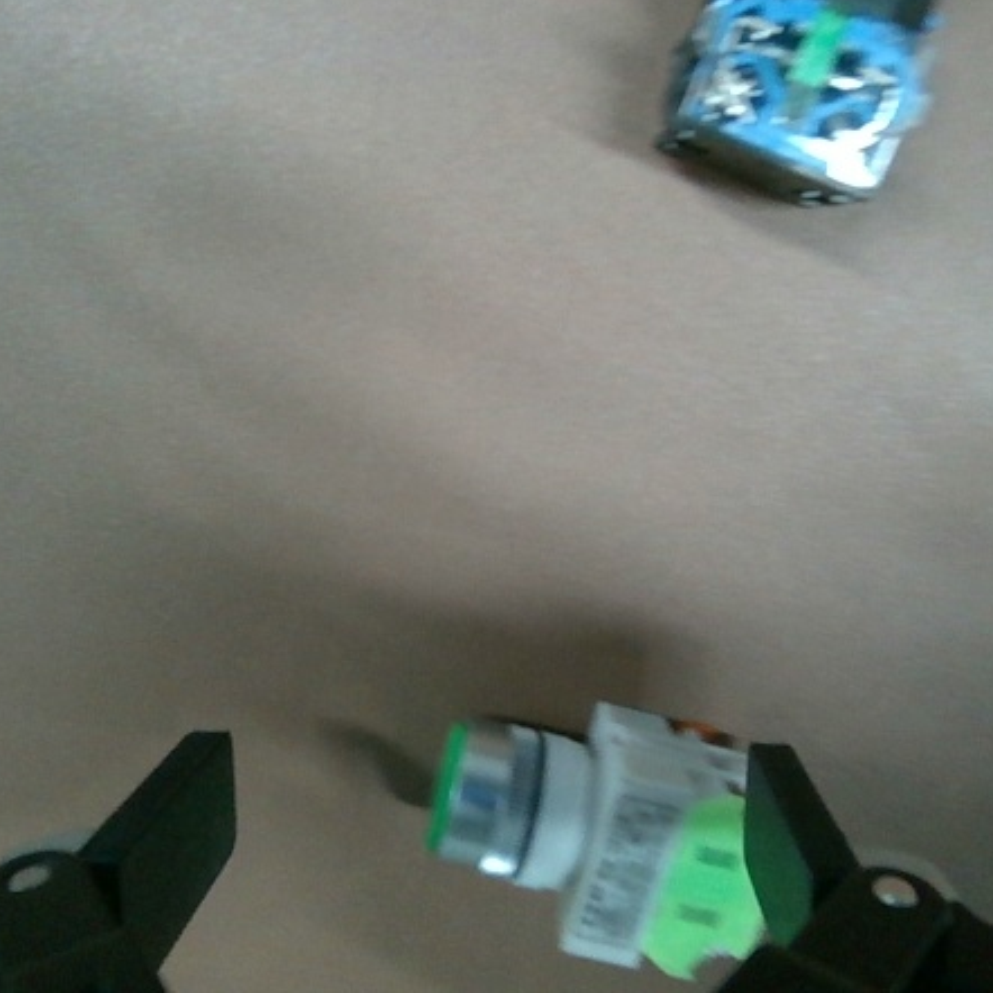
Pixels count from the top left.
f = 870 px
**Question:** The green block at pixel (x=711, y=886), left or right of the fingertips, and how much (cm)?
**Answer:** right: 4.0

